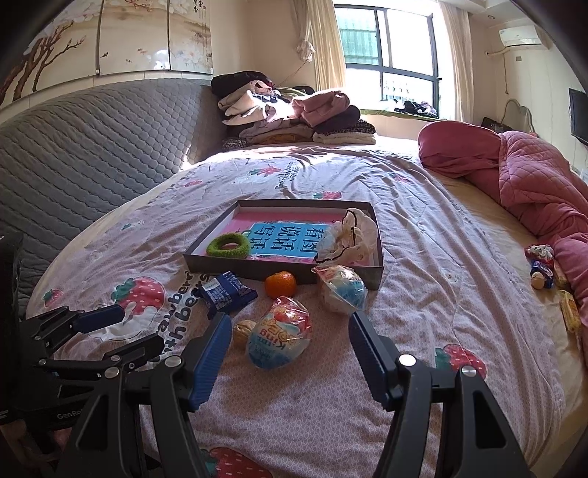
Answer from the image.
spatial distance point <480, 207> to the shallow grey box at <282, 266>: 62.9 cm.
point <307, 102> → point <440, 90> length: 285.0 cm.
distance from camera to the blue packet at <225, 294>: 26.1 cm.
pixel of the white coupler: Not found.
